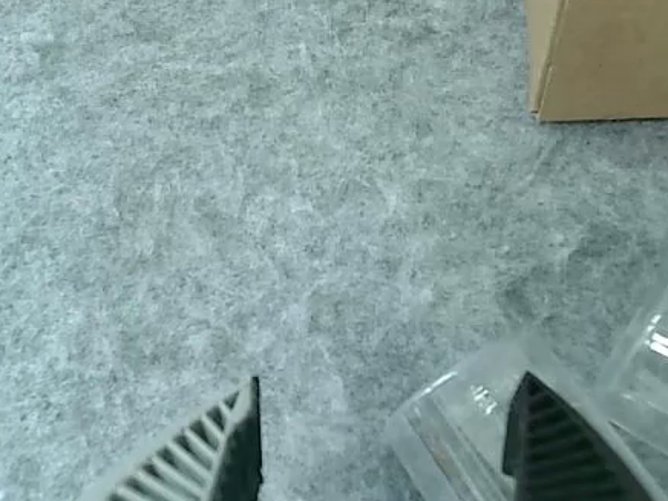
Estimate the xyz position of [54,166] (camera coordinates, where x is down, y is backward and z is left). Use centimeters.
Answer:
(-2.7, -22.1, 8.9)

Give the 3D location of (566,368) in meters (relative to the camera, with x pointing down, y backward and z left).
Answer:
(0.029, -0.168, -0.057)

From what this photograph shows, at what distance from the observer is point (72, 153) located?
22.1 cm

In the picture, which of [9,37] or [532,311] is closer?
[532,311]

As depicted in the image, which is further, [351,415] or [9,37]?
[9,37]

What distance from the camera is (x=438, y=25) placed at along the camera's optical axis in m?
0.22

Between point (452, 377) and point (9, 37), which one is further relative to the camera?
point (9, 37)

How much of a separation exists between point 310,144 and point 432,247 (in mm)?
49

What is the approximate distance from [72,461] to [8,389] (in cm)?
3.0

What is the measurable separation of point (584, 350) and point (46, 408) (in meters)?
0.14

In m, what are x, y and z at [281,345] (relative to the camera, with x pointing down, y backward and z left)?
(0.025, -0.180, 0.014)

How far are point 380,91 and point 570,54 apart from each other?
0.183ft

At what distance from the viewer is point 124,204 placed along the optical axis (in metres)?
0.21

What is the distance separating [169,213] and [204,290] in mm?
28

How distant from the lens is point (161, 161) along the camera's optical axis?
0.21 metres

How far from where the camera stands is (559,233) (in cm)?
18.2

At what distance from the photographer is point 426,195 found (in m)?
0.19

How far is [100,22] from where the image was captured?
0.24 meters

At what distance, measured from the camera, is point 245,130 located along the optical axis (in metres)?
0.21

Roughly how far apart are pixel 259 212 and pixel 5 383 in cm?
8.5

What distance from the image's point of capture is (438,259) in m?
0.18
